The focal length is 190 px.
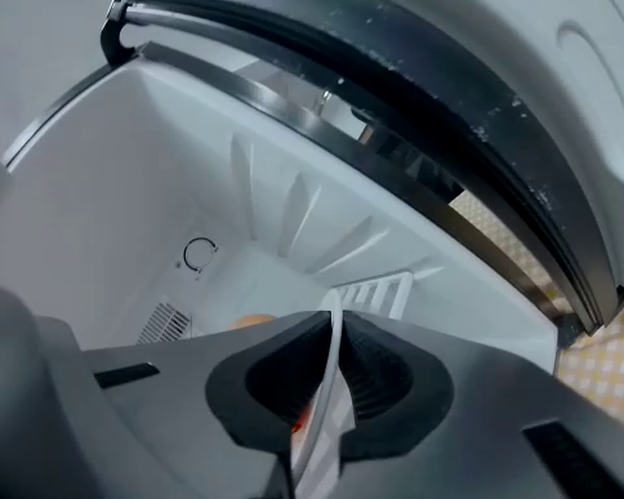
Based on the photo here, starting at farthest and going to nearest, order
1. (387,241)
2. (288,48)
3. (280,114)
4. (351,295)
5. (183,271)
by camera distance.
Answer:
1. (183,271)
2. (351,295)
3. (387,241)
4. (280,114)
5. (288,48)

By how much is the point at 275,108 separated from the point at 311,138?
0.024 meters

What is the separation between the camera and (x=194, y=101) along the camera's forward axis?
0.080m

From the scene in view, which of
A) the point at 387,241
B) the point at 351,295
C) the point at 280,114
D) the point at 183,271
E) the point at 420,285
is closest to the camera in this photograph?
the point at 280,114

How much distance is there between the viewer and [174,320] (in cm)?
22.8

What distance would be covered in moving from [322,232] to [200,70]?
128 millimetres

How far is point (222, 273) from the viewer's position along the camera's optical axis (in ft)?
0.846

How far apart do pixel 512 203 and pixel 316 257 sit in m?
0.157

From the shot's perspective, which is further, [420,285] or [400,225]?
[420,285]

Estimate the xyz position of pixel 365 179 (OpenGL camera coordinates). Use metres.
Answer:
(0.024, 0.031, -0.081)

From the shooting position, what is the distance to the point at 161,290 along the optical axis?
0.231m

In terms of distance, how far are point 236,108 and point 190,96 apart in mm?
34

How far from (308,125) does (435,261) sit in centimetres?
9.9

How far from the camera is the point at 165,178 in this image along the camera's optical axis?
156 millimetres

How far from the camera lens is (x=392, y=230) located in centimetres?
9.5

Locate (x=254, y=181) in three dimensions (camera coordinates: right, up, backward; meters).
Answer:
(-0.038, 0.043, -0.120)

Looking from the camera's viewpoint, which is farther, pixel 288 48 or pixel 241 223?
pixel 241 223

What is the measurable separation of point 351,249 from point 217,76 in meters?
0.137

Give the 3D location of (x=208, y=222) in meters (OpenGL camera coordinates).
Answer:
(-0.147, 0.035, -0.259)

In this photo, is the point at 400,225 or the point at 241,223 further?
the point at 241,223

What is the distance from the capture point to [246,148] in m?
0.095

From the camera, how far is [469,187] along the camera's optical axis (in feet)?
0.186

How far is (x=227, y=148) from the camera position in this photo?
0.335 ft
